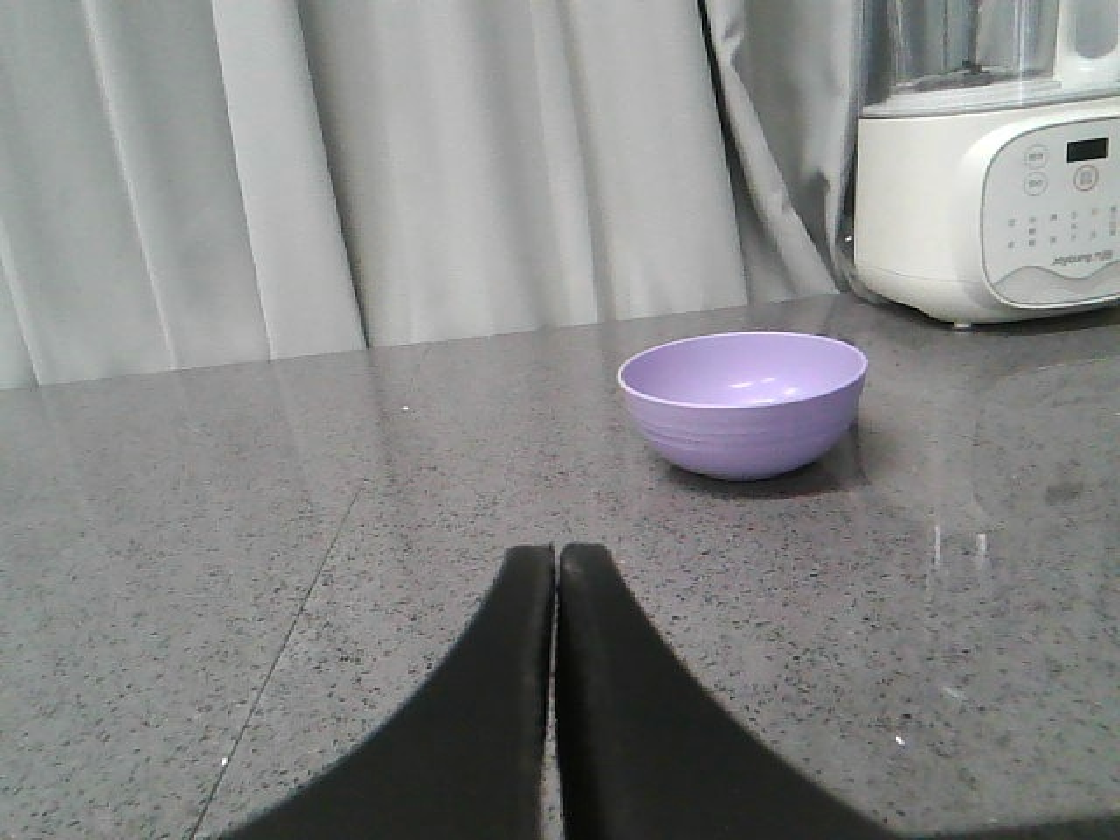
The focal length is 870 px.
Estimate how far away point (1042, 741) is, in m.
0.278
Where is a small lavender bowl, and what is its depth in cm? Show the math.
Position in the image: (732, 429)
Endpoints: (627, 406), (856, 406)
Size in pixels = 856 - 627 = 229 px
Real size: about 11.7 cm
Distance = focal length * real size / size in pixels = 870 * 11.7 / 229 = 44.4 cm
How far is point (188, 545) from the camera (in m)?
0.488
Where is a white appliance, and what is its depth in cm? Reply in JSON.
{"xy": [989, 114], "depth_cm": 63.6}
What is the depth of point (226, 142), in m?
0.823
